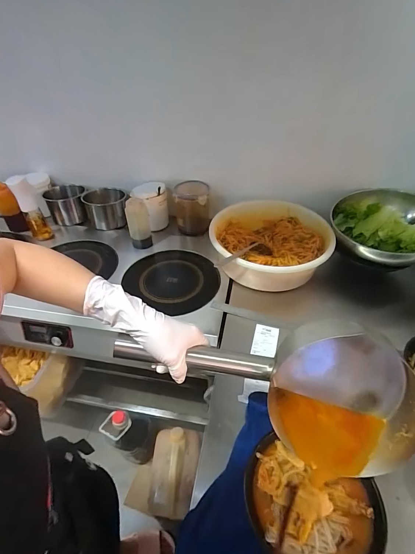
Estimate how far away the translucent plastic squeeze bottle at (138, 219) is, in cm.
96.2
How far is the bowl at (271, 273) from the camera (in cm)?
89.8
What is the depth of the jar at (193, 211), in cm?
102.6
